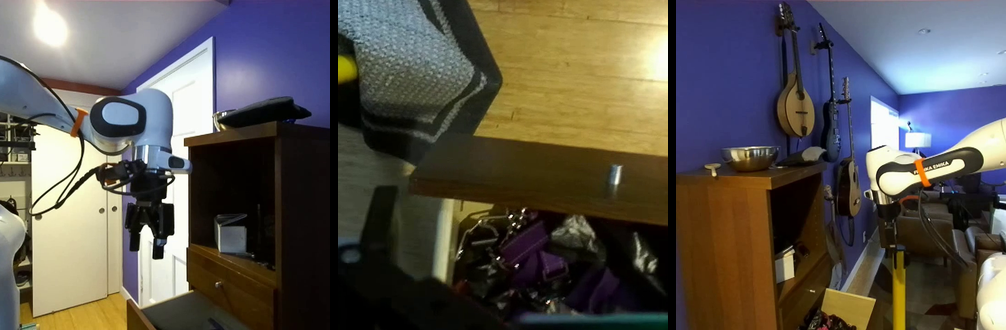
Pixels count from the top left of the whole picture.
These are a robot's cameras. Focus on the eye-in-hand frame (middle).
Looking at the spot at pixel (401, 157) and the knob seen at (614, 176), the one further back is the spot at pixel (401, 157).
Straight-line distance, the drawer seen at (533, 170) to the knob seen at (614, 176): 77 millimeters.
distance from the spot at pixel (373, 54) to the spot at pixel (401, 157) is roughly 353 millimeters
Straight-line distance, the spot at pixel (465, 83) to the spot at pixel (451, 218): 866 millimeters.
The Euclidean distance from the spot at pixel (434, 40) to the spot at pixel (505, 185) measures 863 millimeters.
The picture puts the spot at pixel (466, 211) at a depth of 610 millimeters.
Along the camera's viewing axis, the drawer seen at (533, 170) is 511 millimeters out.
